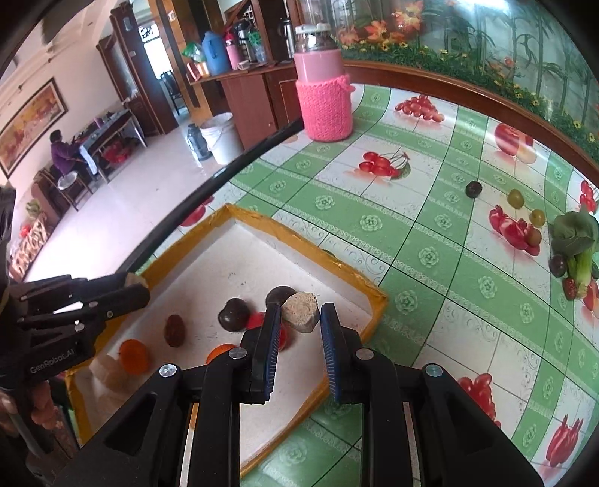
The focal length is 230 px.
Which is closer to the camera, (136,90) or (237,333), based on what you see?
(237,333)

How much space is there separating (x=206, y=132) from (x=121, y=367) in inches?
69.94

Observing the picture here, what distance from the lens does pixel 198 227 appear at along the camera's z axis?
0.219 metres

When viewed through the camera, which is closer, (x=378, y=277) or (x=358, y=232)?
(x=378, y=277)

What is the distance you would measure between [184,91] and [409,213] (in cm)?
229.7

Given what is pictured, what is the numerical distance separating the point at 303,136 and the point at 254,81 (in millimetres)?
1078

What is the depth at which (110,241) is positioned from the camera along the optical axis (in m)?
1.546

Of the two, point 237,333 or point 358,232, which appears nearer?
point 237,333

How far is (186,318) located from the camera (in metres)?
0.193

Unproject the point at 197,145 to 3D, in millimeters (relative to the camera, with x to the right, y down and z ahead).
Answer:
(-876, -913, 1729)

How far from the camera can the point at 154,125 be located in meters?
2.737

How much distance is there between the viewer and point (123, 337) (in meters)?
0.186

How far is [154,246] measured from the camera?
0.833 ft

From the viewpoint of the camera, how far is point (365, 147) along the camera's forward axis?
11.96 inches

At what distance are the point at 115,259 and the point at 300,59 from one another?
73.95 inches

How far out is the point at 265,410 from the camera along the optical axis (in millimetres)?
138

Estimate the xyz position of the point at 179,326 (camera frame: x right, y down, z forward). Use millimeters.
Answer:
(-106, 68, 178)

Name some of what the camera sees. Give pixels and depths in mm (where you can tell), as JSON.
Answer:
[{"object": "leafy green vegetable", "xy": [575, 234]}, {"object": "pink knitted sleeve", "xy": [325, 97], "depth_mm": 260}]
